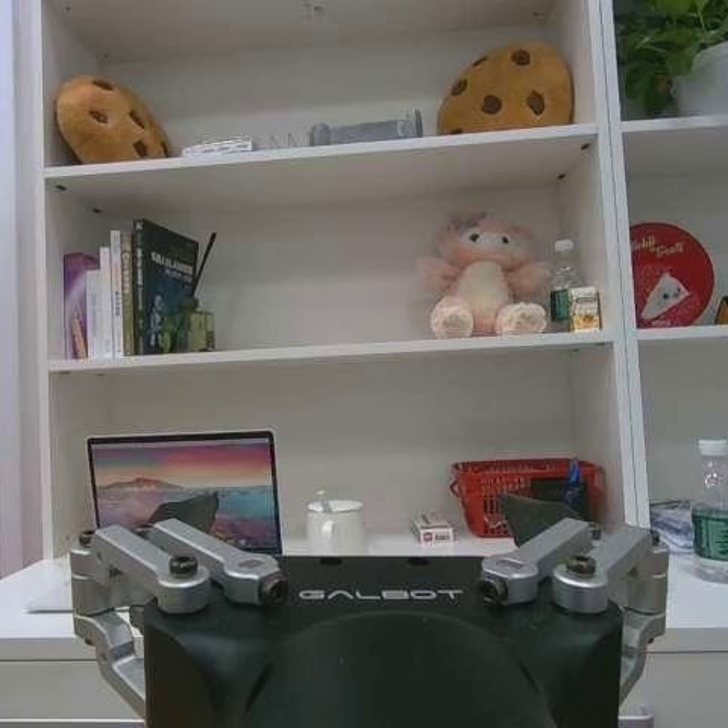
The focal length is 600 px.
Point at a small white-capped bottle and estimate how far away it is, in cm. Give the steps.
Position in the image: (718, 517)
Edges: (713, 439), (721, 582)
Span in the image = √((721 − 713)² + (582 − 439)²) = 143 px
Real span ≈ 17.9 cm
Distance from the camera = focal length × real span ÷ span in the image = 600 × 17.9 ÷ 143 = 75.1 cm
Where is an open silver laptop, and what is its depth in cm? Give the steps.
Position in the image: (184, 483)
Edges: (91, 498), (276, 491)
Span in the image = √((276 − 91)² + (498 − 491)²) = 185 px
Real span ≈ 29.9 cm
Distance from the camera = focal length × real span ÷ span in the image = 600 × 29.9 ÷ 185 = 97.0 cm
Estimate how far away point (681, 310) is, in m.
1.107
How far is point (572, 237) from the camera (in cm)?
113.2
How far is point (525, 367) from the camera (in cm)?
120.2
